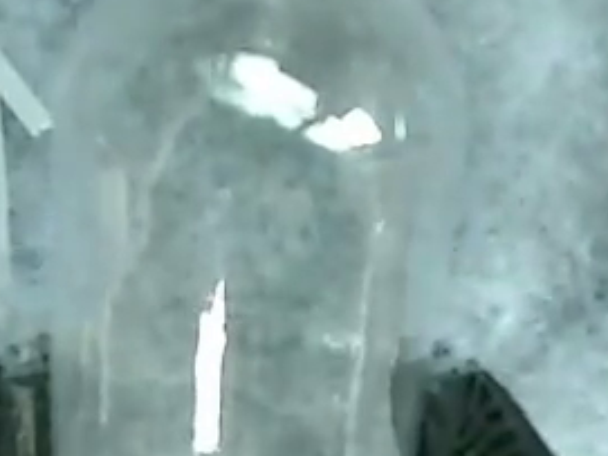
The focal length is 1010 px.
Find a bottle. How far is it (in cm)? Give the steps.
Position in the image: (250, 147)
Opposite edges: (55, 248), (411, 259)
Span in pixels = √((411 − 55)² + (259 − 248)²) = 356 px
Actual span ≈ 4.3 cm
Distance = focal length × actual span / span in pixels = 1010 × 4.3 / 356 = 12.2 cm
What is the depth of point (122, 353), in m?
0.121
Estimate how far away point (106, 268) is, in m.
0.118
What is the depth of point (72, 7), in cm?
11.8
